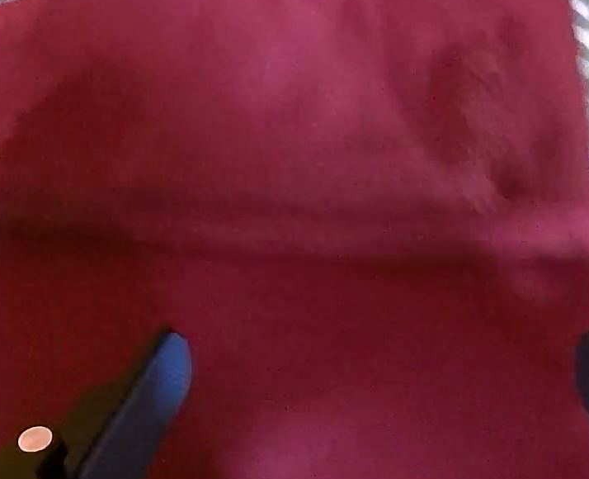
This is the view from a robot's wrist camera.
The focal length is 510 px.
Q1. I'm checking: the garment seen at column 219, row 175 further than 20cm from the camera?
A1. No

